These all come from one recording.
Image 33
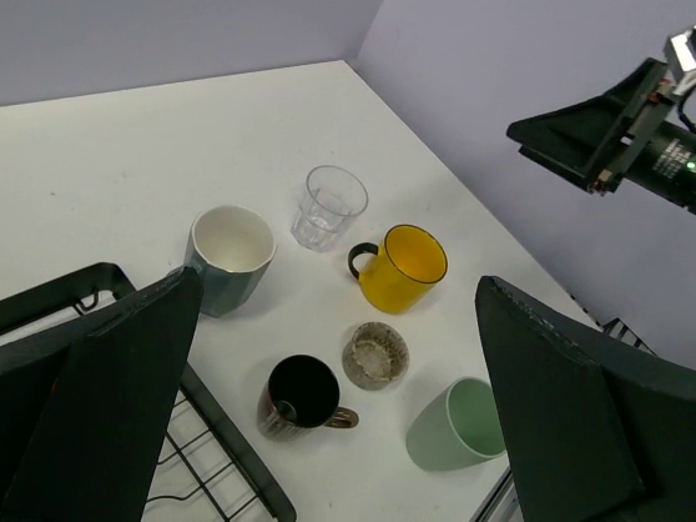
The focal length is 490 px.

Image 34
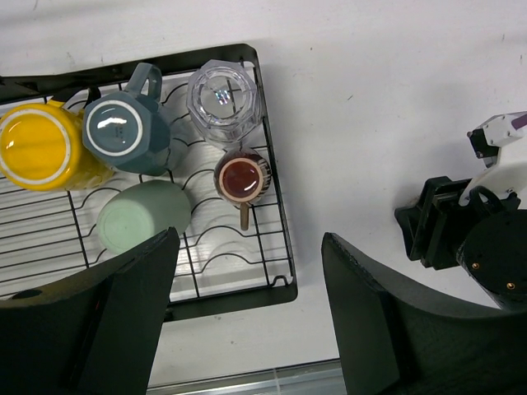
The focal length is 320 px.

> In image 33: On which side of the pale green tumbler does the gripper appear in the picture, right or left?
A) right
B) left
B)
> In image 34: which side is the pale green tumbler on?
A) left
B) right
A)
